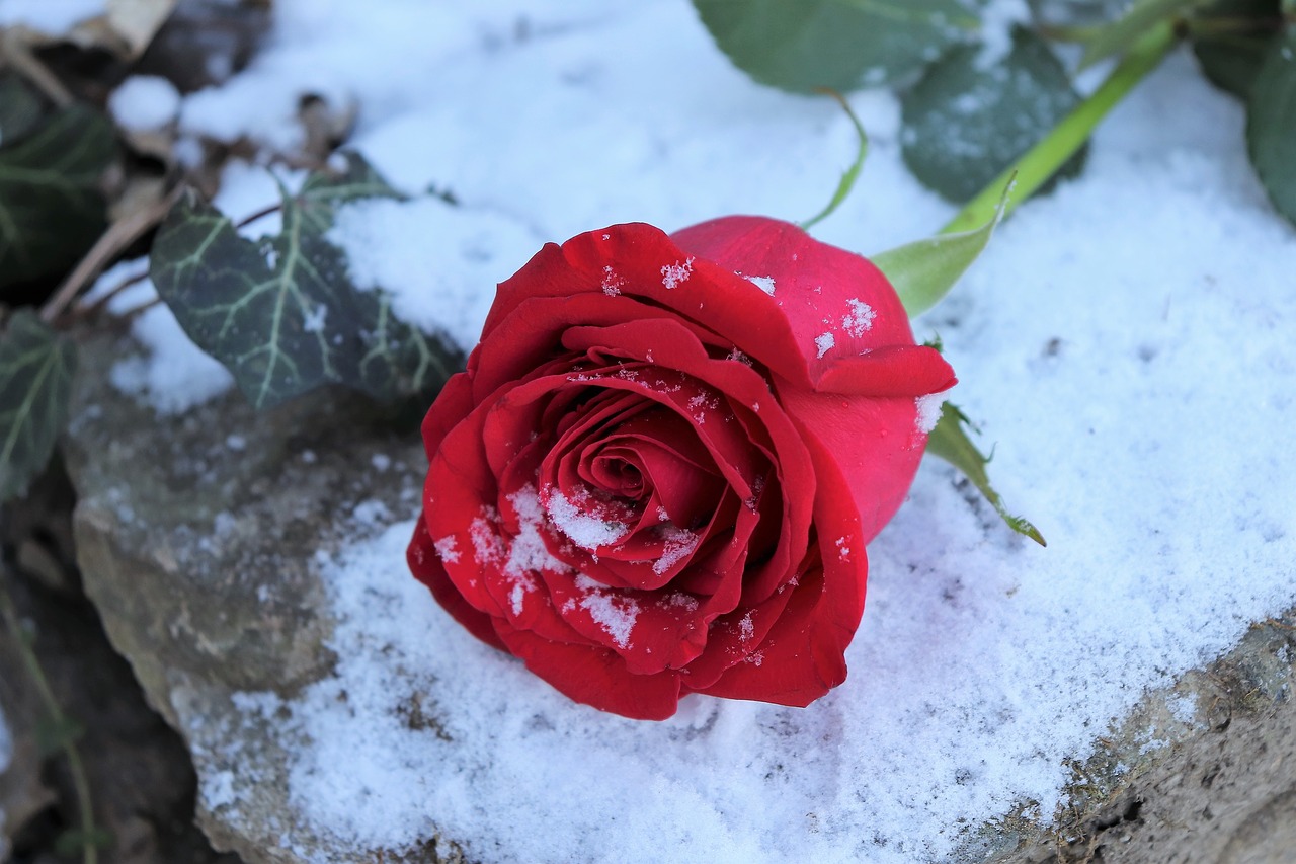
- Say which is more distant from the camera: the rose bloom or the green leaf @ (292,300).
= green leaf
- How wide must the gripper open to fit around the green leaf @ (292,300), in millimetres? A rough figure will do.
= 43
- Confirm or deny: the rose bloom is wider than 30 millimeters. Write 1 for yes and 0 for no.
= 1
